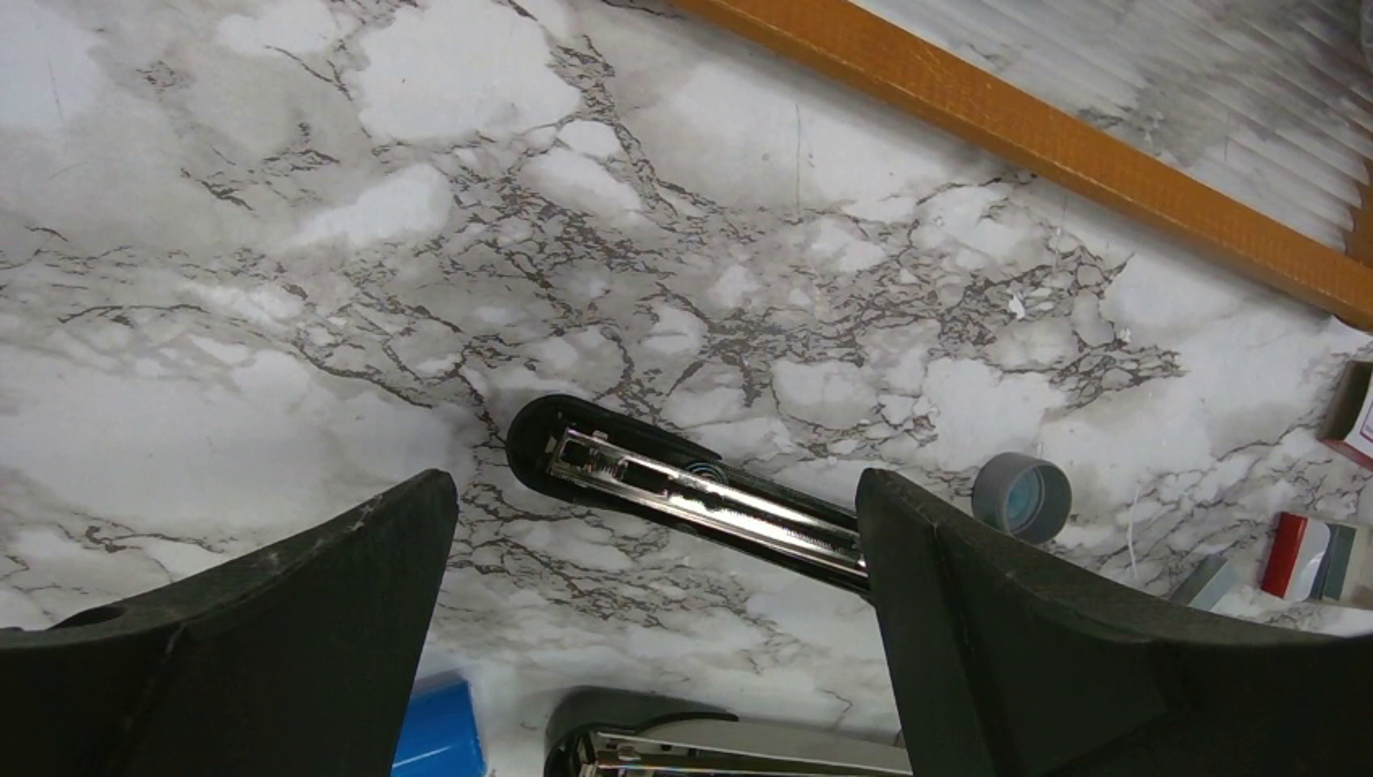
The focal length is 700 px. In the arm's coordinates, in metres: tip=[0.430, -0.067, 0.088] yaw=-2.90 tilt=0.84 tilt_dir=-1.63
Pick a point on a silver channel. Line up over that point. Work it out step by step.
Silver channel: pixel (831, 551)
Where the gripper would land: (613, 453)
Error right in the image ~ 0.069 m
Error up in the image ~ -0.034 m
Image right, in the arm's axes = (cos(yaw), sin(yaw)) = (cos(-2.90), sin(-2.90)) = (-0.971, -0.239)
Image up, in the arm's axes = (-sin(yaw), cos(yaw)) = (0.239, -0.971)
Move = error right * image right + error up * image up = 0.069 * (-0.971, -0.239) + (-0.034) * (0.239, -0.971) = (-0.075, 0.017) m
Goal = tip + move = (0.430, -0.067) + (-0.075, 0.017) = (0.355, -0.050) m
Distance to move = sqrt((-0.075)**2 + 0.017**2) = 0.077 m
Lined up before moving (within 0.02 m)? 0.077 >= 0.02, so no
